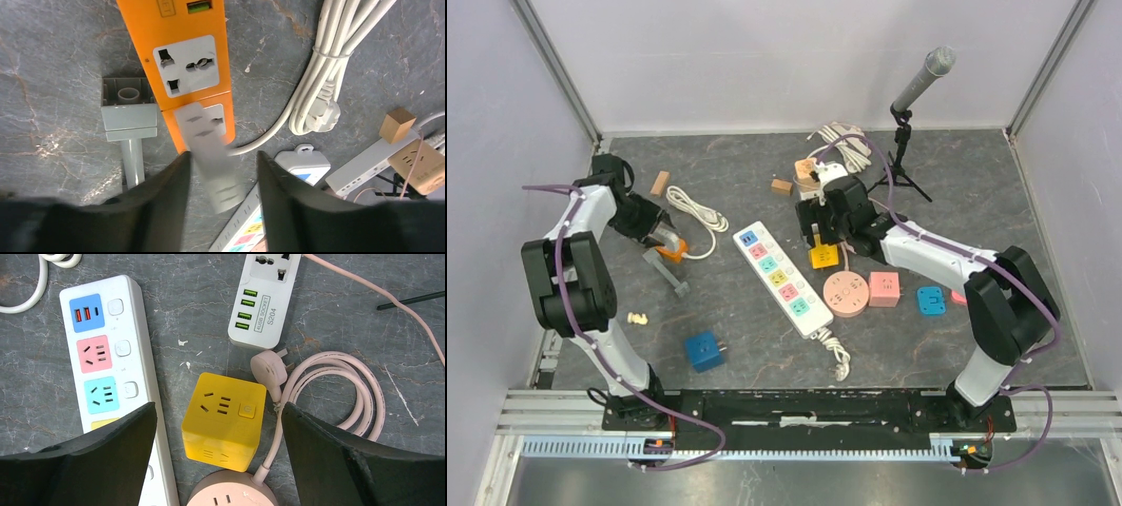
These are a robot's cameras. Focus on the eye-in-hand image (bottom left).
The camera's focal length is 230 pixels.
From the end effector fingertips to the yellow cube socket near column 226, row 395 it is four centimetres.
